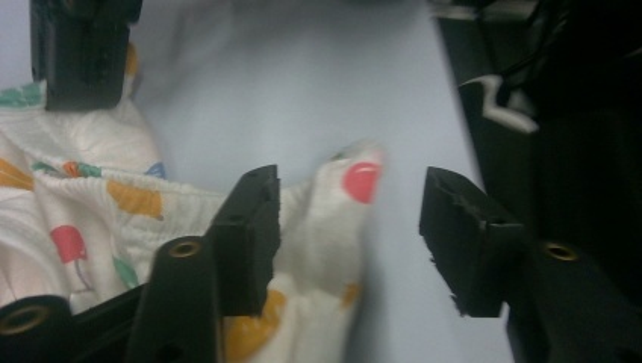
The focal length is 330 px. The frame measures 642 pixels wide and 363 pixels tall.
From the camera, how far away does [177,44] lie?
174 mm

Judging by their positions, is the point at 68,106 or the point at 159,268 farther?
the point at 68,106

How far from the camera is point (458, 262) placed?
79 mm

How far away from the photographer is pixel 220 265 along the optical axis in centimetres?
7.2

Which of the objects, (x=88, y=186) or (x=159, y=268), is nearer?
(x=159, y=268)

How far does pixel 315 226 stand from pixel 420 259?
5.5cm

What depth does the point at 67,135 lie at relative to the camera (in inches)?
4.39

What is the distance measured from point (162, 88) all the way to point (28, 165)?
0.235 feet

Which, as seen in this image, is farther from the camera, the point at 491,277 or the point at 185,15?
the point at 185,15

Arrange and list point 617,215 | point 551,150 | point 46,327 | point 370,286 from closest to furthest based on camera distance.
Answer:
point 46,327
point 370,286
point 617,215
point 551,150

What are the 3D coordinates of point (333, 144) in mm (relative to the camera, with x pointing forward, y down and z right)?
(157, -18, 6)

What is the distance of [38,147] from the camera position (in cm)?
10.3

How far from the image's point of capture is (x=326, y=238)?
0.108 m

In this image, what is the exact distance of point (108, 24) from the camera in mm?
110

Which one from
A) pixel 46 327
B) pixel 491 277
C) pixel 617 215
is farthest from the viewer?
pixel 617 215

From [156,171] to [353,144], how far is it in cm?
8.5

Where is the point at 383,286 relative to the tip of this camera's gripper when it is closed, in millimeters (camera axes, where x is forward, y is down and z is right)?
(18, 35, 16)

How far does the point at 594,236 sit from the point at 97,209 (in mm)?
234

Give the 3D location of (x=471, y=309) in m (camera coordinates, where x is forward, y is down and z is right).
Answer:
(0.076, 0.030, 0.035)

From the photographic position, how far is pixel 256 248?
0.075m

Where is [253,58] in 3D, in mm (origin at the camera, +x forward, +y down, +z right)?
(174, -66, -36)

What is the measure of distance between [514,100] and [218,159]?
0.218 m

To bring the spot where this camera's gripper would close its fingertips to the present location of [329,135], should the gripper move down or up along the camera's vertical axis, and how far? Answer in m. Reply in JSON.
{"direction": "up", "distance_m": 0.030}

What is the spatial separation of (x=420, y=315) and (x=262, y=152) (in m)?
0.096

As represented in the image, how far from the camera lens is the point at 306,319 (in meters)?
0.099

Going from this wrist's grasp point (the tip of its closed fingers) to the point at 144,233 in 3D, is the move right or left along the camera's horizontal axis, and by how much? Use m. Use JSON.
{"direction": "left", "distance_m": 0.062}

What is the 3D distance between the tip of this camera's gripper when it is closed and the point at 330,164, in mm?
23
